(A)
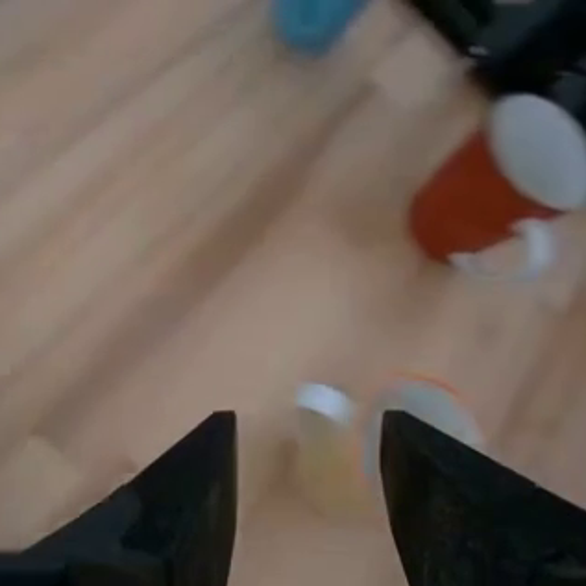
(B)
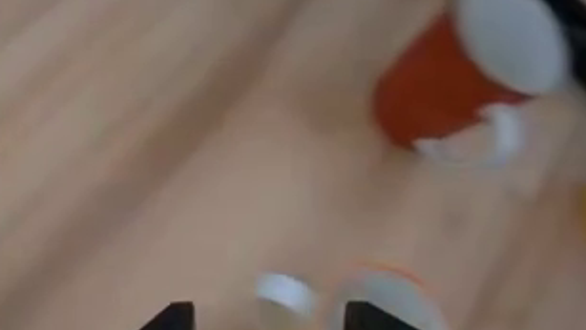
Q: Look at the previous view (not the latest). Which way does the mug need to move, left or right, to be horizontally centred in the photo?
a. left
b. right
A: a
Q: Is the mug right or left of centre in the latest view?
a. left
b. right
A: b
